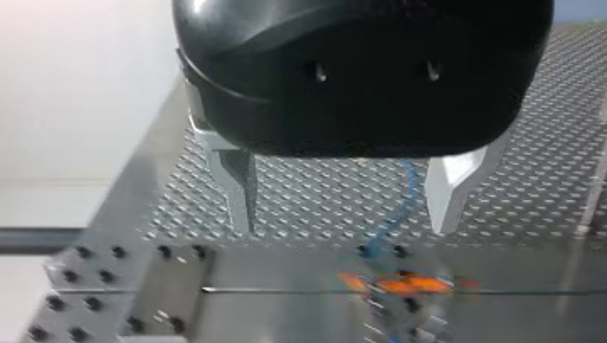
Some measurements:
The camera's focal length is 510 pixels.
Please determine how far apart the point at (115,320) and the point at (12,21) are. Give it in inches.
Answer: 56.7 inches
Not the pixel distance, the real one: how far is the point at (100,29) from the point at (73,340) in inches?
Answer: 52.5 inches
Depth reading at the point at (604,246) in inches?
Answer: 16.9 inches
Distance from camera to the point at (12,21) minus distance to the point at (570,26): what is it in inches?
Answer: 22.2 inches
Is the point at (401,279) at less than 22 inches from the camera? Answer yes or no.
Answer: Yes
